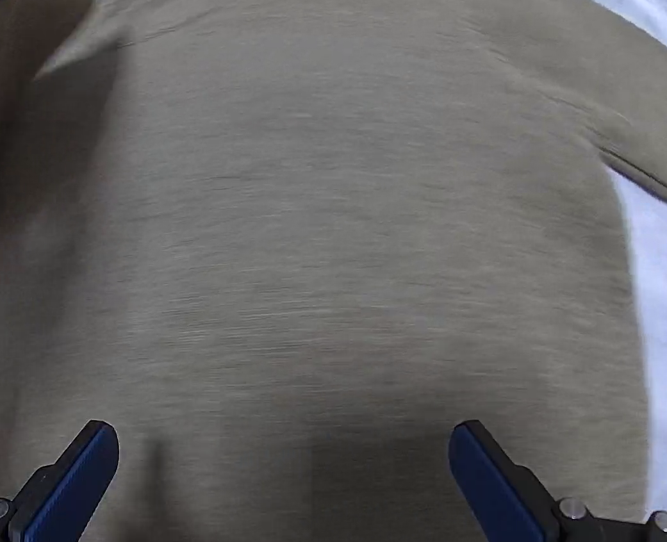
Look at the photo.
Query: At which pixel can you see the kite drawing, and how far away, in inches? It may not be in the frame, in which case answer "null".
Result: null
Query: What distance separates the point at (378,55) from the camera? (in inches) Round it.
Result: approx. 6 inches
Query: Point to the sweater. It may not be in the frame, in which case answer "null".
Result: (324,196)
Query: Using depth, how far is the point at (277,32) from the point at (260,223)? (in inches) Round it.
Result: approx. 4 inches
